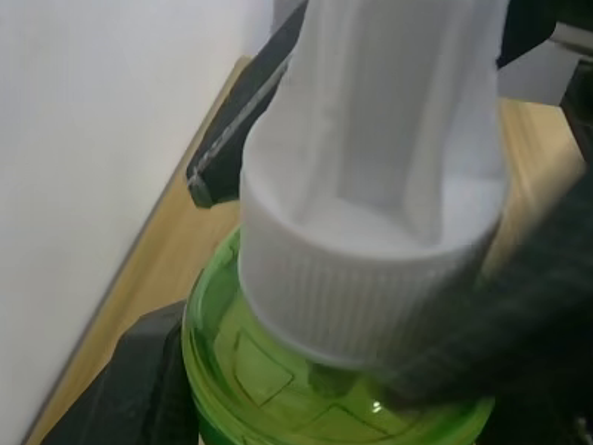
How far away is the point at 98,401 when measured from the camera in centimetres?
6.4

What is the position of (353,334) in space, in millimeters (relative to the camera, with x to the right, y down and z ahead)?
(6, 11, 59)

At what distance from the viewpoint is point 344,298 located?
56 mm

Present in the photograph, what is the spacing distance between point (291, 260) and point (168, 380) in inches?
0.90

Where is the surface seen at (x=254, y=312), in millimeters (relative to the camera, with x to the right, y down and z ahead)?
(-5, 10, 65)

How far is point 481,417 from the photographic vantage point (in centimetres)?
7.0

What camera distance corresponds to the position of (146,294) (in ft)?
1.024

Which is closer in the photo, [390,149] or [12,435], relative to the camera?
[390,149]

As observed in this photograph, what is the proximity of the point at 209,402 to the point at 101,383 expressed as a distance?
0.013m

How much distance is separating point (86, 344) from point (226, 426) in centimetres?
23.4

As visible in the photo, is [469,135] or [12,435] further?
[12,435]

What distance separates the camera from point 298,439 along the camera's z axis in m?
0.065

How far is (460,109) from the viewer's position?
5.7cm

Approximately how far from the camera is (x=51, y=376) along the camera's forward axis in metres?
0.299

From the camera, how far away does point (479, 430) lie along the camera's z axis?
7.1 centimetres

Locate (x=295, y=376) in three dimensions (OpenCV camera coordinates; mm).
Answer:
(0, 18, 66)

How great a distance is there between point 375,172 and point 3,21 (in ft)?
0.705

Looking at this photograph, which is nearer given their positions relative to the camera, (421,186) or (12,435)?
(421,186)

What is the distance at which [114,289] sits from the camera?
0.311 metres

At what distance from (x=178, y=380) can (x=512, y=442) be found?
0.041 m
